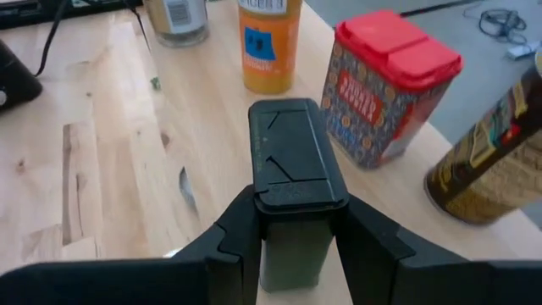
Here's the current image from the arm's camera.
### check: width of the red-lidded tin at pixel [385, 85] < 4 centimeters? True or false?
False.

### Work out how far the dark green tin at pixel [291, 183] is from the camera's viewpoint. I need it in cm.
8.9

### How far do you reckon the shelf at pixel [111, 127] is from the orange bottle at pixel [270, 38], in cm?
32.0

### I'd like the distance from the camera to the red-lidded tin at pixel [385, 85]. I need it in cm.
14.5

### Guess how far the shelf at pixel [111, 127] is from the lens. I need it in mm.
405

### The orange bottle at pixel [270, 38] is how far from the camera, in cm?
19.6

